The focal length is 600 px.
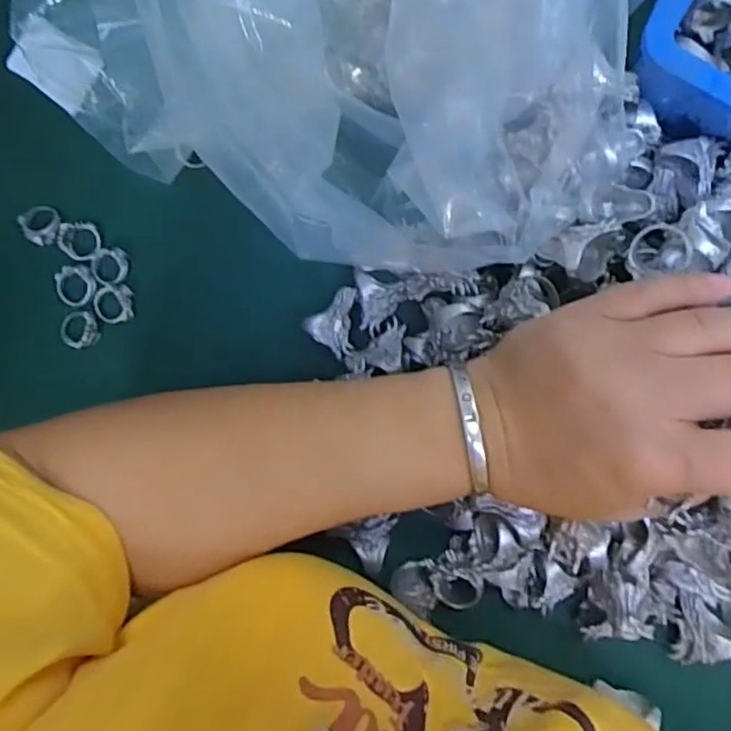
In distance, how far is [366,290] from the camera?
0.322 metres

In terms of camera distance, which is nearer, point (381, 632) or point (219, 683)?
point (219, 683)

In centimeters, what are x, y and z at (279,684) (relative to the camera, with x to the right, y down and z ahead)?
(-2.6, 9.7, 20.7)

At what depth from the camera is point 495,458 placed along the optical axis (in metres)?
0.245

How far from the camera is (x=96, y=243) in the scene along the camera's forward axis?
35.4 centimetres

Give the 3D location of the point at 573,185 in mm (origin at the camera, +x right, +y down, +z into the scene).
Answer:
(106, -94, 292)

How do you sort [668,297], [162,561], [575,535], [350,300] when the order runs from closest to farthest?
[668,297] → [162,561] → [575,535] → [350,300]

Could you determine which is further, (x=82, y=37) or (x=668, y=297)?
(x=82, y=37)

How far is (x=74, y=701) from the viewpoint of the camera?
17.3cm

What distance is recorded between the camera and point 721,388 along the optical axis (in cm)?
21.0

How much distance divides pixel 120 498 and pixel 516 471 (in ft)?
0.518

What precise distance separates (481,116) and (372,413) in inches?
6.09

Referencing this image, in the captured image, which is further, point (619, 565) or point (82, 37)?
point (619, 565)

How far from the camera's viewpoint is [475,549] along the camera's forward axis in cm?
33.0

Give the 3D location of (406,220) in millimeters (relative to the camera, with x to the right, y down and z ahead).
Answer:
(21, -76, 295)

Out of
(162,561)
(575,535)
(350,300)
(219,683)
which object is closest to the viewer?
(219,683)

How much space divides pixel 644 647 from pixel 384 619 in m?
0.174

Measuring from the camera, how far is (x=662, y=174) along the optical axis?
0.294m

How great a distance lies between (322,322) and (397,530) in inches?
5.01

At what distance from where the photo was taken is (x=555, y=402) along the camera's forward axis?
0.229m

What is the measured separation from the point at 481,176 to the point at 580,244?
0.063m

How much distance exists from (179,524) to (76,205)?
0.212 m

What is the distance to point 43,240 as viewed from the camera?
13.66 inches
